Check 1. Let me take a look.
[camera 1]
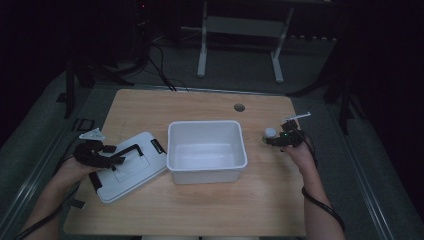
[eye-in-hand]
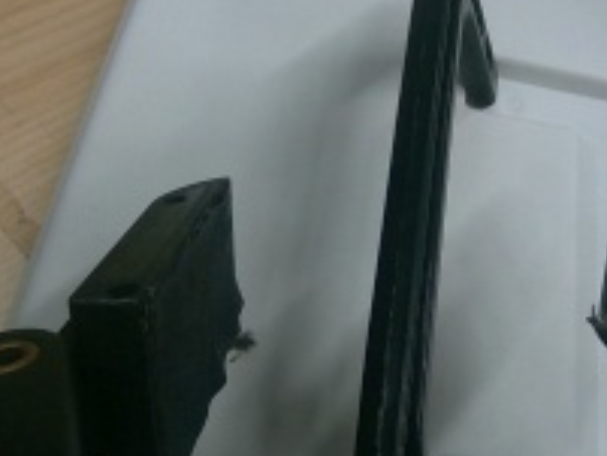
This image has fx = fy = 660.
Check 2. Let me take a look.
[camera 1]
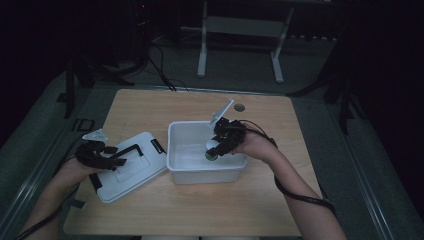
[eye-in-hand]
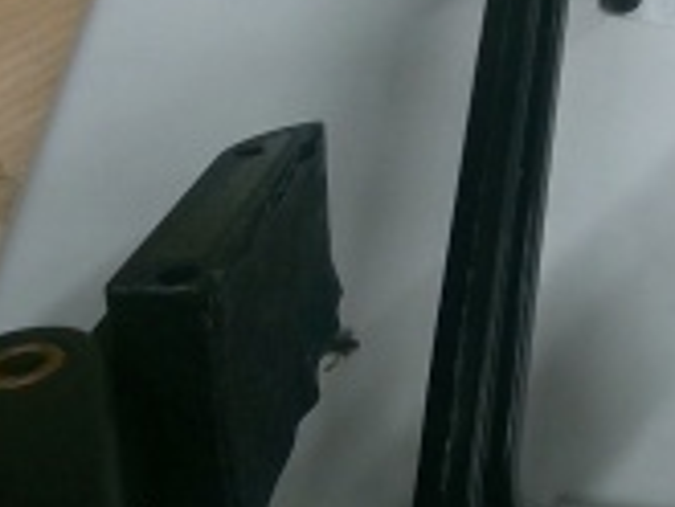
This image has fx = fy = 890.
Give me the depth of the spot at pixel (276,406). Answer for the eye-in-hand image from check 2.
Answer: 8.6 centimetres
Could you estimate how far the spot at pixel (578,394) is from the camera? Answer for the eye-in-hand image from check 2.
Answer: 13.4 centimetres
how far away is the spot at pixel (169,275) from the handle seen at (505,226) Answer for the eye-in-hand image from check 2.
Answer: 3.7 centimetres
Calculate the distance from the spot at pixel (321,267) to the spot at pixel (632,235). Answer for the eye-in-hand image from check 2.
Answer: 6.5 centimetres
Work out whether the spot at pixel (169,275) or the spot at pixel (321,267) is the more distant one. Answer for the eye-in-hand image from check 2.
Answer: The spot at pixel (321,267)
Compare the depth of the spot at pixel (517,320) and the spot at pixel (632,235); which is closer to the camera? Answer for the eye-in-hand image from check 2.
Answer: The spot at pixel (517,320)
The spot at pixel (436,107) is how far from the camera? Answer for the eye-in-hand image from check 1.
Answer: 10.7 centimetres
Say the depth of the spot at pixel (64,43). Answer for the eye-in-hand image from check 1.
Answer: 18.4 centimetres
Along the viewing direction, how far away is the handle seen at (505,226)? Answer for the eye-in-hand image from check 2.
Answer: 9.4 centimetres
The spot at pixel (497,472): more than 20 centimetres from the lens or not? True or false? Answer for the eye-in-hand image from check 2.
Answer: False
